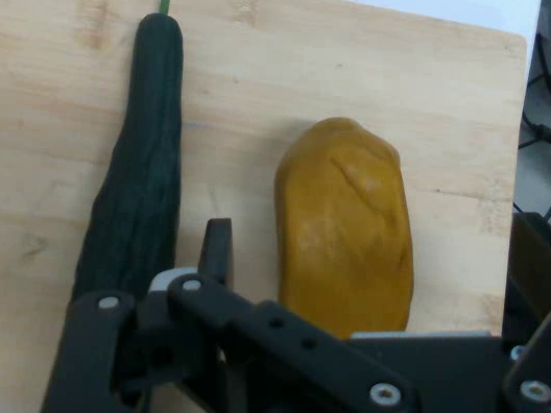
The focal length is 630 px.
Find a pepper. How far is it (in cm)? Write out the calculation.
Pixel: (345, 226)
Edges: (278, 230), (409, 225)
Apparent size = √((409 - 278)² + (230 - 225)²) = 131 px
Real size ≈ 4.5 cm
Depth = focal length × real size / apparent size = 630 × 4.5 / 131 = 21.6 cm
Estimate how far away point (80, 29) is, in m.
0.274
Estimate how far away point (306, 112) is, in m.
0.276
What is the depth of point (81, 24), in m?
0.275
